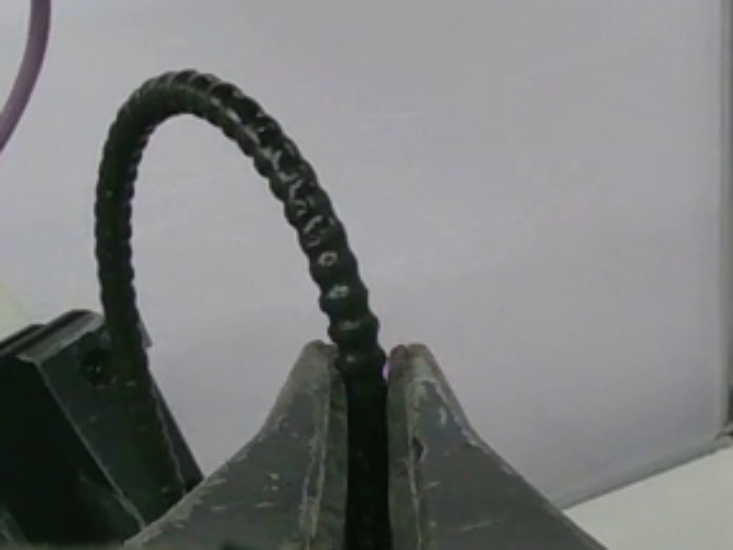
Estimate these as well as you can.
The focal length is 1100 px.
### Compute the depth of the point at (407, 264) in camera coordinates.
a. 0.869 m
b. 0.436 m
a. 0.869 m

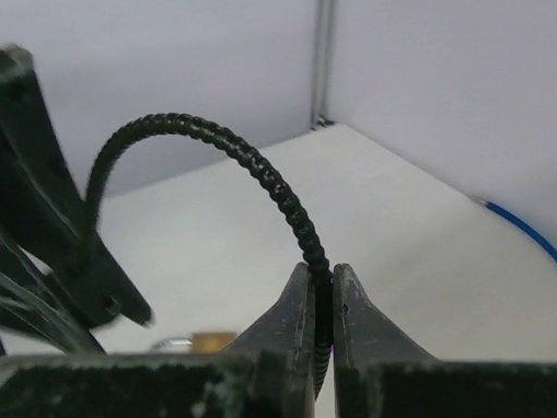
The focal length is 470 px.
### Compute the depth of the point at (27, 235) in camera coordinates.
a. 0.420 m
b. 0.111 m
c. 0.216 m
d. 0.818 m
c. 0.216 m

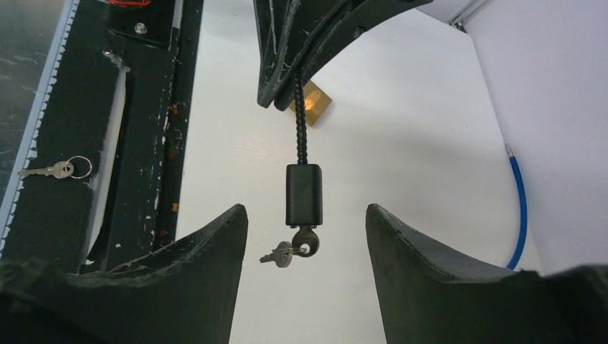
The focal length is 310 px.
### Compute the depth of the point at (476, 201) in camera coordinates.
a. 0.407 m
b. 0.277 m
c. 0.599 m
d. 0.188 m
c. 0.599 m

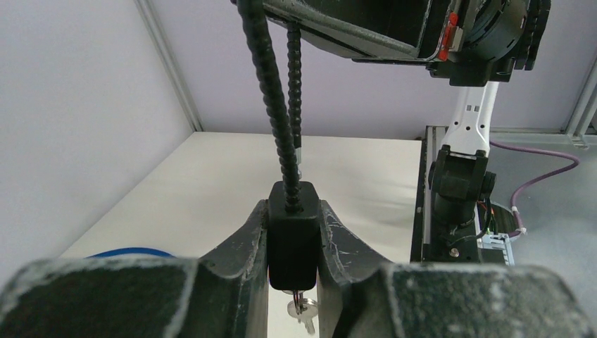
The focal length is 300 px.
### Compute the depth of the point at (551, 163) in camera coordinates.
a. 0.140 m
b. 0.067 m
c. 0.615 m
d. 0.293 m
c. 0.615 m

